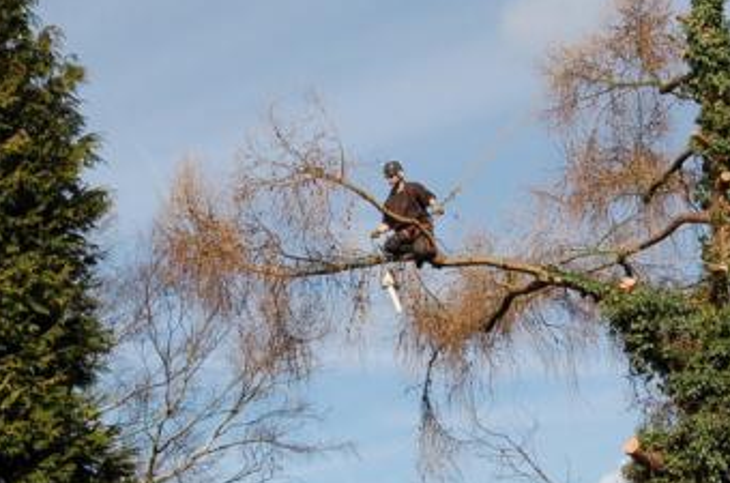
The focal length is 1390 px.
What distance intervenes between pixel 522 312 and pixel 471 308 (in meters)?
0.51

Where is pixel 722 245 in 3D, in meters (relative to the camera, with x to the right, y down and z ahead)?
(3.10, 0.04, 11.96)

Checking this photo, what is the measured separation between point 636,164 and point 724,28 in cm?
203

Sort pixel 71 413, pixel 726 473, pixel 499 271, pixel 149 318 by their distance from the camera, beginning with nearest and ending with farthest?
pixel 71 413, pixel 726 473, pixel 499 271, pixel 149 318

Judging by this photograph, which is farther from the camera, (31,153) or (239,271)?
(239,271)

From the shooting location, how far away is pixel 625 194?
13941mm

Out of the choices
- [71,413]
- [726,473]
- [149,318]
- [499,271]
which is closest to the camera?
[71,413]

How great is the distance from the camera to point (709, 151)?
12221 millimetres

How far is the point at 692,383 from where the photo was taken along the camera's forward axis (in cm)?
1141

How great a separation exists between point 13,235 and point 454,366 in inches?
205

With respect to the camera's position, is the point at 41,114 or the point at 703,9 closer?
the point at 41,114

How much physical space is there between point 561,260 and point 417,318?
1522 mm

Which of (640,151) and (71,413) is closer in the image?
(71,413)

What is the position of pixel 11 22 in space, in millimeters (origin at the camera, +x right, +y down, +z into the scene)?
(-2623, -1628, 10457)

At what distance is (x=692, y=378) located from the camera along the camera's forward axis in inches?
448

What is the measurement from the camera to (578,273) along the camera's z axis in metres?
12.8

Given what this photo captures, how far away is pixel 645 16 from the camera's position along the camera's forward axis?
46.0 feet

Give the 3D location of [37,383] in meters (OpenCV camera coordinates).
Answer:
(-2.19, 0.95, 9.41)

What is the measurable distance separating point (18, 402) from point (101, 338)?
0.86 meters

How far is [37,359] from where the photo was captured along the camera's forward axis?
9458mm

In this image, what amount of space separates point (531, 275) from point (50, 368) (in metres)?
5.28

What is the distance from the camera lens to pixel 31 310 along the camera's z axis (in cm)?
959

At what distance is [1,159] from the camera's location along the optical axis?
32.5 ft
